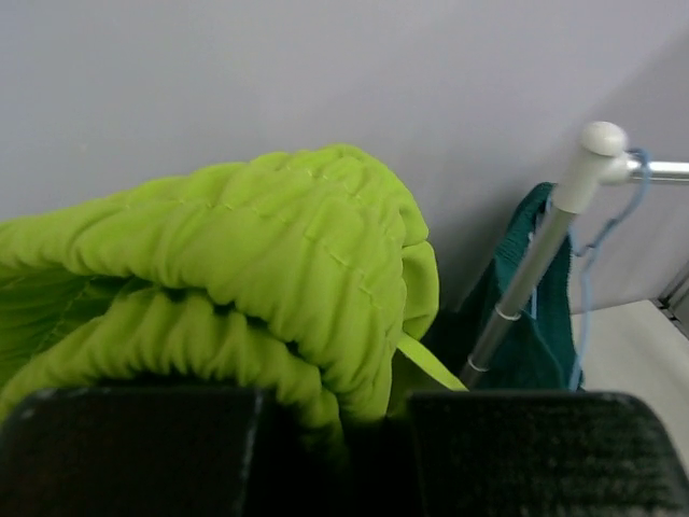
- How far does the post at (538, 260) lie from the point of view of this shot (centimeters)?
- Estimated at 34.3 centimeters.
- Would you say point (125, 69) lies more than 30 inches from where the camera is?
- nope
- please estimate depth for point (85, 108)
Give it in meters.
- Estimated at 0.350 meters.
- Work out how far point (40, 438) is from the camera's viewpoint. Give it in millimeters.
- I'd estimate 31 millimeters.
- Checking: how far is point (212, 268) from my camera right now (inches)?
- Roughly 2.5 inches from the viewpoint.
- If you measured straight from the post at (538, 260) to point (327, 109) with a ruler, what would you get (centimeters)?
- Best guess: 23.6 centimeters.
